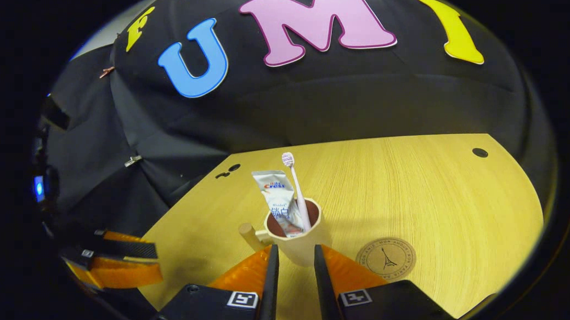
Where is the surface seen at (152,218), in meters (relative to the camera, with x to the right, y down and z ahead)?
(-0.806, 0.385, 0.776)

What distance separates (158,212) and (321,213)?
1051 mm

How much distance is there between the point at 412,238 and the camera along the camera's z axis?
0.186 metres

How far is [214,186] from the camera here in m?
0.583

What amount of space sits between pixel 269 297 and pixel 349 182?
0.336 m

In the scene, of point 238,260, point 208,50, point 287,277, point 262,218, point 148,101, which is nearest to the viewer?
point 287,277

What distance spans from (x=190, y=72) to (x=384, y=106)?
0.650 meters

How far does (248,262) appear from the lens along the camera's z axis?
0.109m

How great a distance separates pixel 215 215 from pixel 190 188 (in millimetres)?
457

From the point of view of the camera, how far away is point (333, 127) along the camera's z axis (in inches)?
21.03

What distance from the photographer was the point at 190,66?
477mm

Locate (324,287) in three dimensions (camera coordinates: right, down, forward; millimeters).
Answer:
(23, 83, 73)

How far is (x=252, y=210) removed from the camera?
0.395 meters

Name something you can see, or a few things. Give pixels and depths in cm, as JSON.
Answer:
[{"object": "pale wooden desktop", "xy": [418, 198], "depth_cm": 24.8}, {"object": "beige cup", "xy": [299, 245], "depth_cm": 18.4}, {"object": "round brown coaster", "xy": [387, 256], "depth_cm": 18.1}]

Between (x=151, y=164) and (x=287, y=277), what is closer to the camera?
(x=287, y=277)

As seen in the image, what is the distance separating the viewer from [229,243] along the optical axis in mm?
316

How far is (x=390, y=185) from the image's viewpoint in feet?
1.015

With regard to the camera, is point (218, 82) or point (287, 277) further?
point (218, 82)
